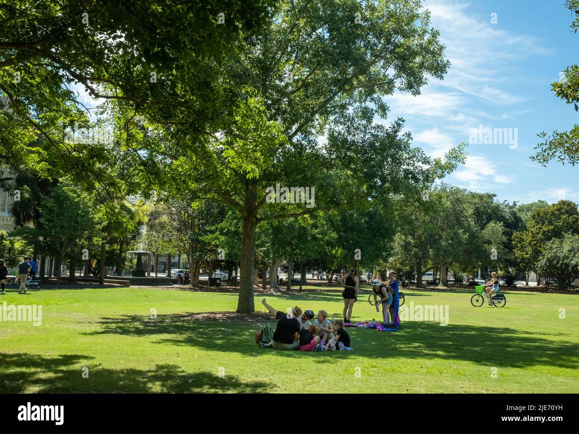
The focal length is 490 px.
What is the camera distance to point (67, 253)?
4112cm

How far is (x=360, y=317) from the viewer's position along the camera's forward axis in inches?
832

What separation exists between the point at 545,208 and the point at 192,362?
73.8 metres

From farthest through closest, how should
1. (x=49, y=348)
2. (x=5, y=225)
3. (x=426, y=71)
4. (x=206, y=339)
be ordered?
(x=5, y=225) → (x=426, y=71) → (x=206, y=339) → (x=49, y=348)

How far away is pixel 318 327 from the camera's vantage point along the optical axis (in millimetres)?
12007

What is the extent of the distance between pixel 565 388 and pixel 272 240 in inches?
1211

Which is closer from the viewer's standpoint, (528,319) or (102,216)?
(102,216)

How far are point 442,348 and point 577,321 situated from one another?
1240 centimetres

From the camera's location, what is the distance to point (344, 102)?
19888 millimetres

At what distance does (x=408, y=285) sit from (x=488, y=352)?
59.9m

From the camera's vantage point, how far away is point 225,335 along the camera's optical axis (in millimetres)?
13932

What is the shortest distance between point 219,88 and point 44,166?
20.8ft

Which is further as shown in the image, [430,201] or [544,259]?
[544,259]

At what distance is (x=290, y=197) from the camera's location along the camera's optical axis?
1861 cm

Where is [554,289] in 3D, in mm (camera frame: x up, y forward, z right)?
(-9570, 65012, 35031)

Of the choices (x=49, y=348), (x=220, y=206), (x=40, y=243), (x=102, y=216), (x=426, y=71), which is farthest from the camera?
(x=220, y=206)

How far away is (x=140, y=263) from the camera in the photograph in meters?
50.5

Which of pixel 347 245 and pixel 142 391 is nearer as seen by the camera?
pixel 142 391

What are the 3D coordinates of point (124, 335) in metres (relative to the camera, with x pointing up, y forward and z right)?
(-3.12, 12.94, -4.34)

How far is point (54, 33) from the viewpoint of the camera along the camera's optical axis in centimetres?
897

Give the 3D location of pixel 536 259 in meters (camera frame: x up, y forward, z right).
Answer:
(-5.96, 68.33, 34.23)

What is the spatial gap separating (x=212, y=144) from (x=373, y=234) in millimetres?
33977

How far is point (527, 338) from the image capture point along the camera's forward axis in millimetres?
14951
